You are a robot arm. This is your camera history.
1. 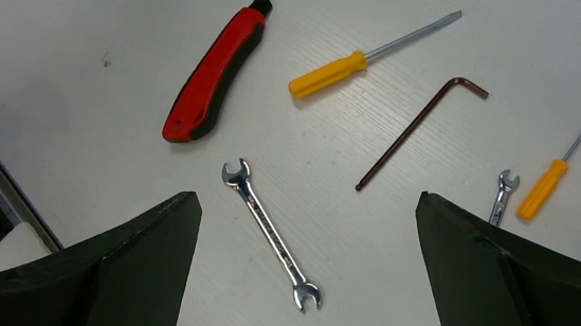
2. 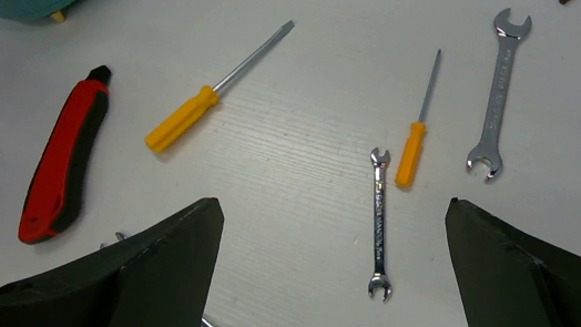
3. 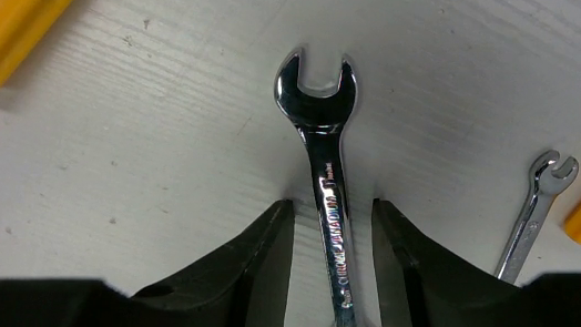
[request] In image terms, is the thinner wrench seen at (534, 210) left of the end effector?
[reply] Nope
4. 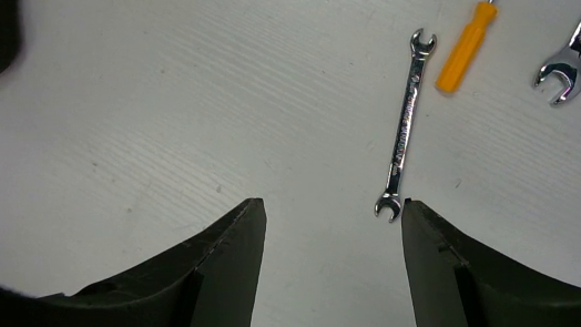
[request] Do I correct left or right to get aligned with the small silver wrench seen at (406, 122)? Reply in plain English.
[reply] That's right.
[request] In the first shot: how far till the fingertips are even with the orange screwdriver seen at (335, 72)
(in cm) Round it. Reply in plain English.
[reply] 19 centimeters in the pointing direction.
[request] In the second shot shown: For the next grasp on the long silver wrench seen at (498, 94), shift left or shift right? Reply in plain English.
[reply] right
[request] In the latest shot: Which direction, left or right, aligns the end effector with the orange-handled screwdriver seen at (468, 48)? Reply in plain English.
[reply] Right, no doubt.
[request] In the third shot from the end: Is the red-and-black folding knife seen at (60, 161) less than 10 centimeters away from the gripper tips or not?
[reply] Nope
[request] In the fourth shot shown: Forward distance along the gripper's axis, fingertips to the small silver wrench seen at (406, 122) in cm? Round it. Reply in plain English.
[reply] Approximately 9 centimeters.
